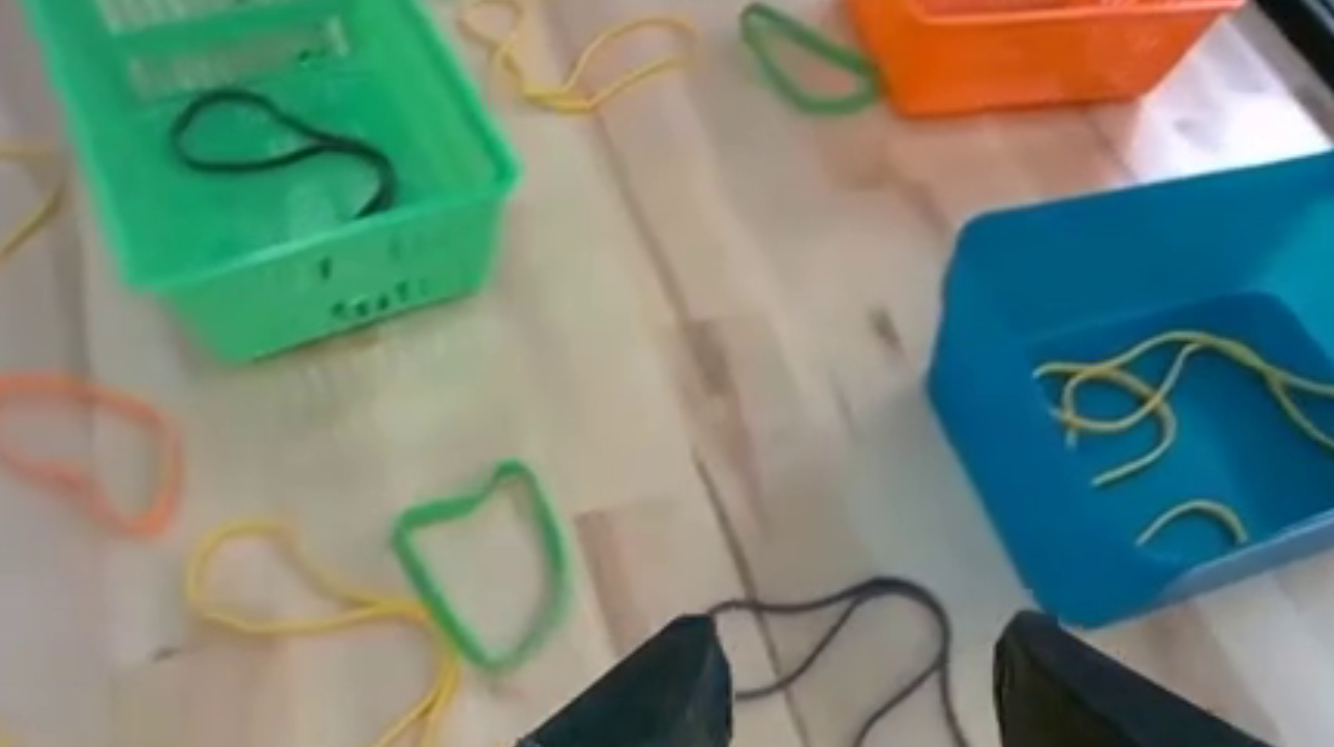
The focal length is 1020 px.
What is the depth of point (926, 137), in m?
0.425
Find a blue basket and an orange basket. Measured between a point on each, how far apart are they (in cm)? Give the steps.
Blue basket: pixel (1304, 255), depth ~ 38.8 cm
Orange basket: pixel (1003, 23), depth ~ 38.4 cm
Offset across the image ~ 14.6 cm
Depth offset = 38.8 - 38.4 = 0.4 cm
Straight-line distance = sqrt(offset across the image**2 + depth offset**2) = sqrt(14.6**2 + 0.4**2) = 14.6 cm
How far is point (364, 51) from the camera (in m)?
0.387
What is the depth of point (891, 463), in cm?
34.2
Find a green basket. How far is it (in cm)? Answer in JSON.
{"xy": [293, 23], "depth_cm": 37.4}
